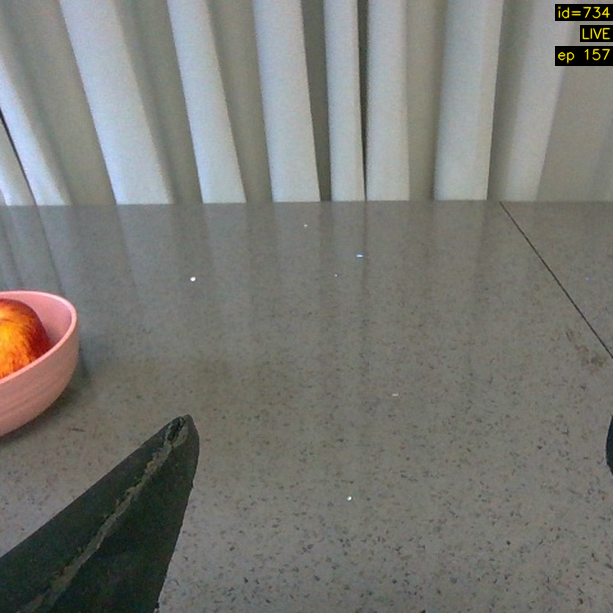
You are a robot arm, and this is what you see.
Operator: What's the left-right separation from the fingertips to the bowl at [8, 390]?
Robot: Left: 206 mm
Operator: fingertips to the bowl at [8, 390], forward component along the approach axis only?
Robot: 156 mm
